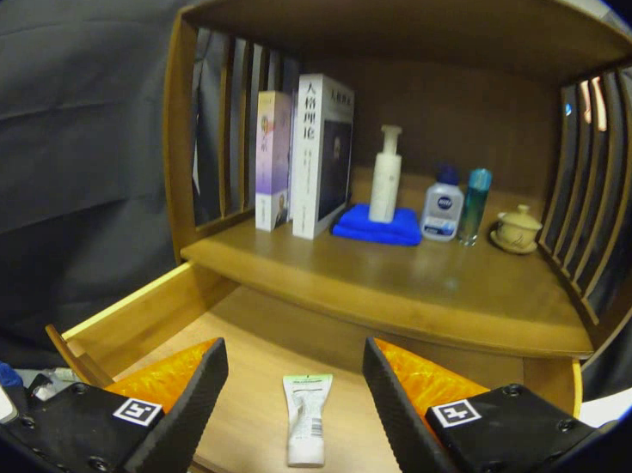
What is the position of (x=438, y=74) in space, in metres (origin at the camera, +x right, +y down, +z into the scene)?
(0.236, -0.346, 0.406)

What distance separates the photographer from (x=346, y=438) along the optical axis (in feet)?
0.674

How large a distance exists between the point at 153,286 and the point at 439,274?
1.157 ft

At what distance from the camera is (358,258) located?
360 millimetres

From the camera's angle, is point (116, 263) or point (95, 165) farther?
point (116, 263)

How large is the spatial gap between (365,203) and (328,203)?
142 millimetres

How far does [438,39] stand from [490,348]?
0.467 metres

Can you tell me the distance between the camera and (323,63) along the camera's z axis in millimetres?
481

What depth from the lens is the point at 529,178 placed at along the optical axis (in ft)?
1.326

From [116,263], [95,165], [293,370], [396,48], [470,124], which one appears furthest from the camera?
[116,263]

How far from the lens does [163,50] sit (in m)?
0.637

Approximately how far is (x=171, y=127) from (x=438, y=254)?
40.6cm

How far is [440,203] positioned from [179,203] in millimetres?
376

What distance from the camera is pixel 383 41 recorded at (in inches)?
13.57

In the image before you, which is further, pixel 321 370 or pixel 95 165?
pixel 95 165

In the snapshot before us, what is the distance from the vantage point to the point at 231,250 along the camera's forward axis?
0.364 meters

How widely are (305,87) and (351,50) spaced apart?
198 millimetres

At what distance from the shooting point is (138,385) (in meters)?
0.080

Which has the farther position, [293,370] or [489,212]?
[489,212]

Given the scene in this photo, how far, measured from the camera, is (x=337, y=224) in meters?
0.438

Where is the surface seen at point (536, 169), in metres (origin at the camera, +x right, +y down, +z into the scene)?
(0.413, -0.140, 0.391)

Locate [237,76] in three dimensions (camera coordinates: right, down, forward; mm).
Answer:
(-120, -287, 361)

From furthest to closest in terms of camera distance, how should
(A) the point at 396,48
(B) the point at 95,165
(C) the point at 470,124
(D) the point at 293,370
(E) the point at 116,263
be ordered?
(E) the point at 116,263 → (B) the point at 95,165 → (C) the point at 470,124 → (A) the point at 396,48 → (D) the point at 293,370
